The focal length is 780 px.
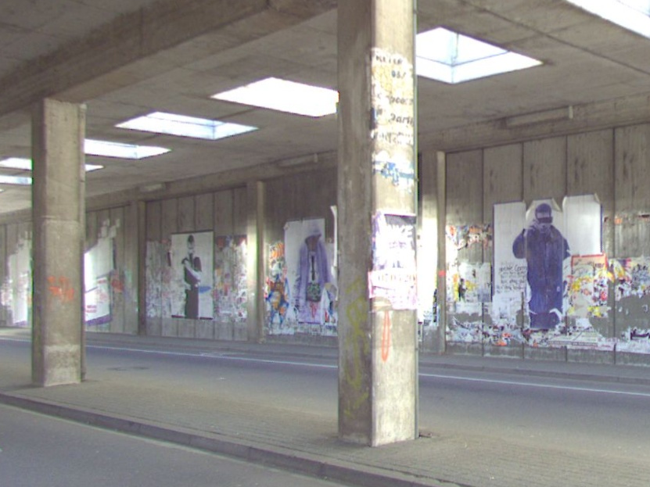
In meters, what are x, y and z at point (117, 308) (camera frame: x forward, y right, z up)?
(29.91, -7.21, -2.28)

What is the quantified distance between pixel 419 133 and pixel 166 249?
2115 cm

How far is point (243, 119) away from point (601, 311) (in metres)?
7.99

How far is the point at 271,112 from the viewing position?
15640mm

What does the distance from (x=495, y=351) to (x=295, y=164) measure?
8003 millimetres

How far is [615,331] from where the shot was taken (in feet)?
45.6

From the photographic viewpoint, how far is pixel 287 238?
22.1 m

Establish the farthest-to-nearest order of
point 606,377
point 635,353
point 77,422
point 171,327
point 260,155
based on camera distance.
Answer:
1. point 171,327
2. point 260,155
3. point 635,353
4. point 606,377
5. point 77,422

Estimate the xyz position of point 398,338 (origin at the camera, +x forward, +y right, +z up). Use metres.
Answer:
(6.75, 0.64, -0.80)

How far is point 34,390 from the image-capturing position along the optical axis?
40.0ft

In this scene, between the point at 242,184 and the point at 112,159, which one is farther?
the point at 242,184

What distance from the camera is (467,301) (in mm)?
16811

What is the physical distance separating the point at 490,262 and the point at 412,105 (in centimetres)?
991

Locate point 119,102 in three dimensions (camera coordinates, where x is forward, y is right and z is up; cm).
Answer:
(1517, -358, 244)

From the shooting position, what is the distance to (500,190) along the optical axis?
53.3 feet

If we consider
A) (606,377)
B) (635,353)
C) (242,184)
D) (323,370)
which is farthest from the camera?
(242,184)

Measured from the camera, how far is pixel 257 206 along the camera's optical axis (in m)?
23.0

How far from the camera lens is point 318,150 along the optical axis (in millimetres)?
19886

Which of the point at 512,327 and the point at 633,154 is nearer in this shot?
the point at 633,154

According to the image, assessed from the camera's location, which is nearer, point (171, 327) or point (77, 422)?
point (77, 422)

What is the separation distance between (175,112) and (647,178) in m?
9.01

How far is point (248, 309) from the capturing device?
23.0m

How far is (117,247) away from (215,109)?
15802 millimetres
